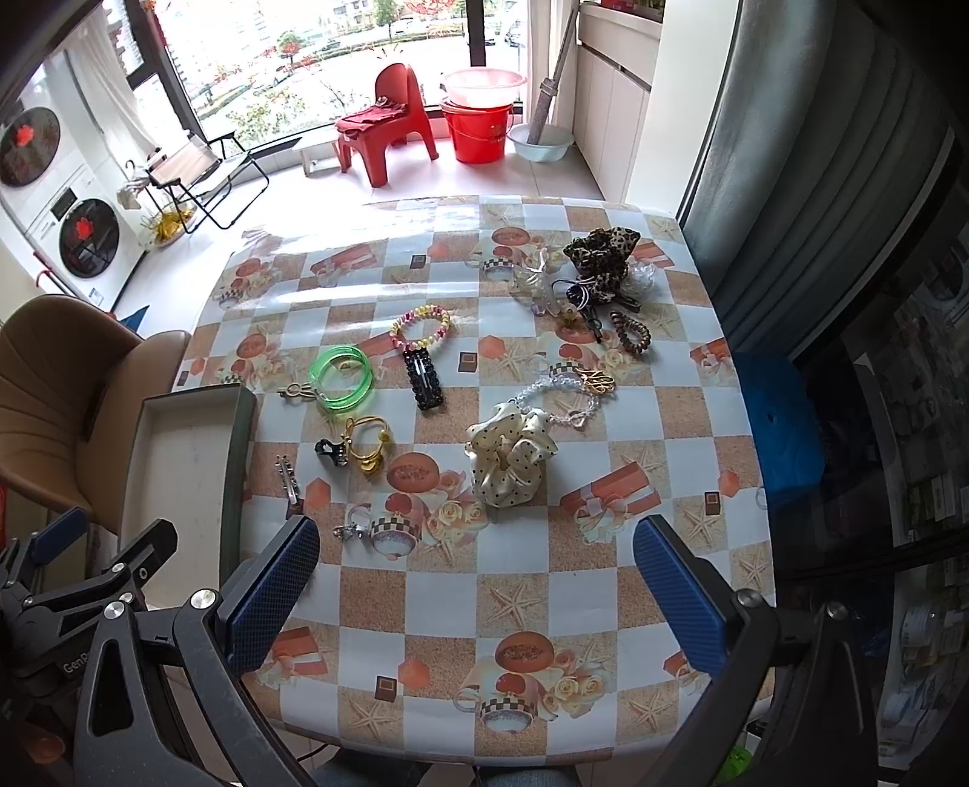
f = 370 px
the scrunchie located at <509, 447>_width (meters):
0.078
the scrunchie located at <509, 447> → the gold clip located at <597, 381> length (meters):
0.134
the scrunchie located at <509, 447> camera range (meters):
0.335
